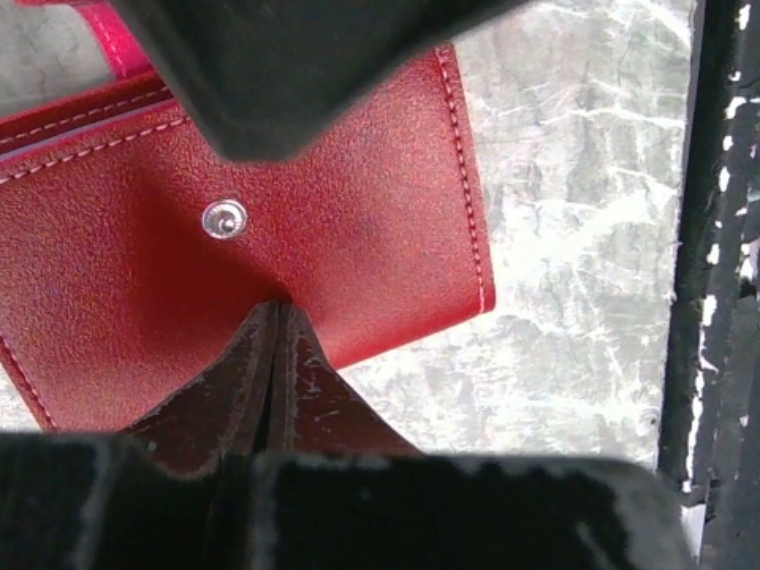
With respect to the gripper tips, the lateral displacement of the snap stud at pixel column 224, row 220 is 1 cm left.
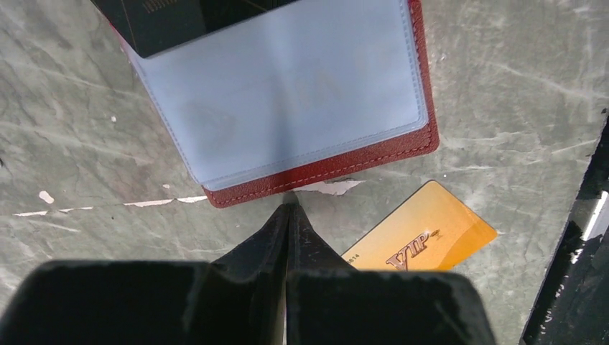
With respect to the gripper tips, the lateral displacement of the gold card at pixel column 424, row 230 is 7 cm right.
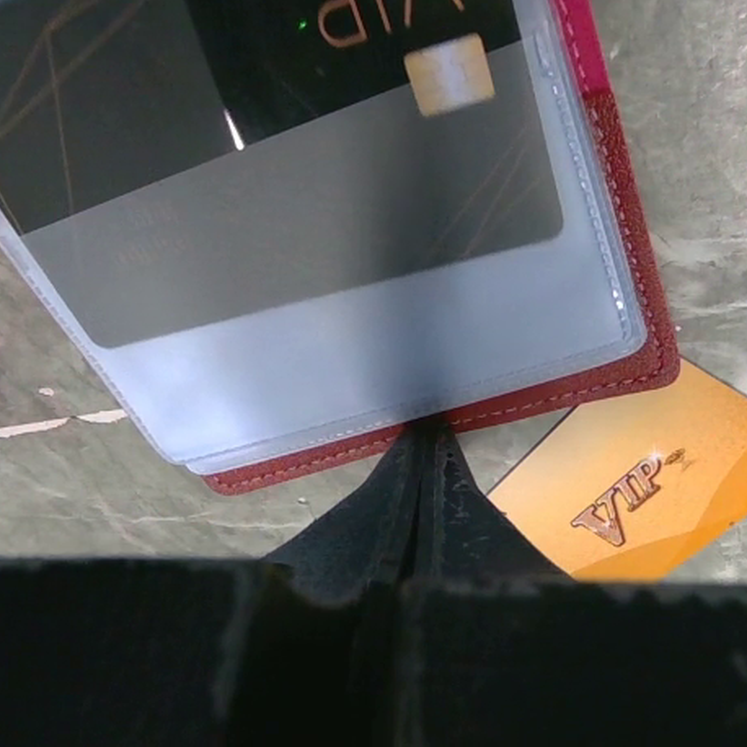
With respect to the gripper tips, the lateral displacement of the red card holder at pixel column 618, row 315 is 3 cm right.
